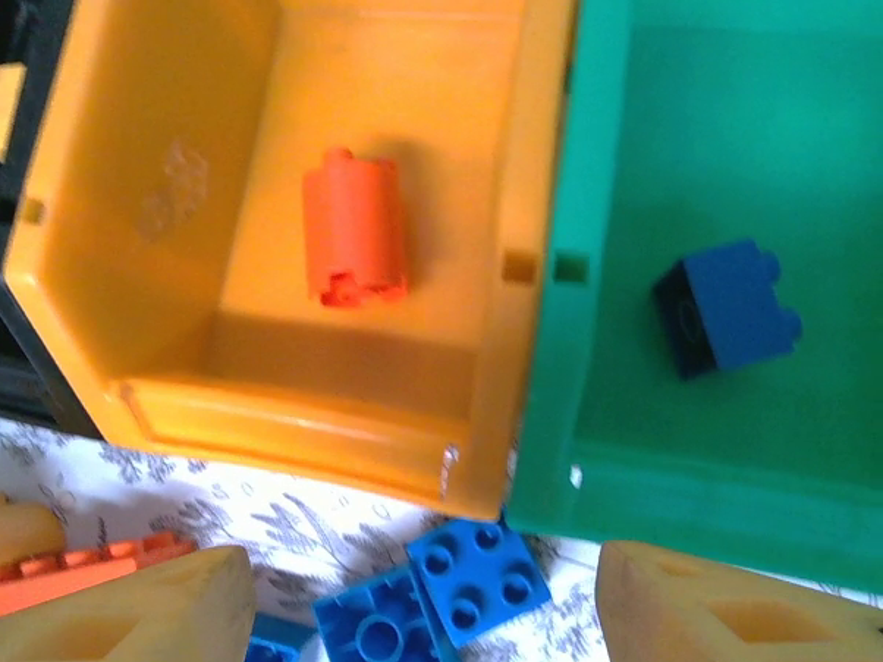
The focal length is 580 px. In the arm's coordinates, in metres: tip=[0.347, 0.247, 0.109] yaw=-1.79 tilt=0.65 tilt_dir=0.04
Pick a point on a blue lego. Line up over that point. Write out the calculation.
Blue lego: at (725, 322)
Where the gripper would land: (467, 526)
Offset right in the picture: about 0.068 m
Offset up in the picture: about 0.051 m
Picture right, in the arm's axes = (cos(yaw), sin(yaw)) = (cos(-1.79), sin(-1.79)) = (-0.217, -0.976)
Picture up, in the arm's axes = (-sin(yaw), cos(yaw)) = (0.976, -0.217)
Move = offset right * picture right + offset up * picture up = 0.068 * (-0.217, -0.976) + 0.051 * (0.976, -0.217) = (0.035, -0.077) m
Target = tip + move = (0.347, 0.247) + (0.035, -0.077) = (0.382, 0.170) m
Distance to move = sqrt(0.035^2 + (-0.077)^2) = 0.085 m
Already lined up (within 0.02 m)? 0.085 >= 0.02, so no
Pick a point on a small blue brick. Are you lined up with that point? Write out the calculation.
Small blue brick: at (480, 573)
Where the gripper would land: (467, 526)
Offset right in the picture: about 0.002 m
Offset up in the picture: about -0.014 m
Picture right, in the arm's axes = (cos(yaw), sin(yaw)) = (cos(-1.79), sin(-1.79)) = (-0.217, -0.976)
Picture up, in the arm's axes = (-sin(yaw), cos(yaw)) = (0.976, -0.217)
Move = offset right * picture right + offset up * picture up = 0.002 * (-0.217, -0.976) + (-0.014) * (0.976, -0.217) = (-0.014, 0.001) m
Target = tip + move = (0.347, 0.247) + (-0.014, 0.001) = (0.333, 0.248) m
Distance to move = sqrt((-0.014)^2 + 0.001^2) = 0.014 m
Lined up (within 0.02 m)? 0.014 < 0.02, so yes
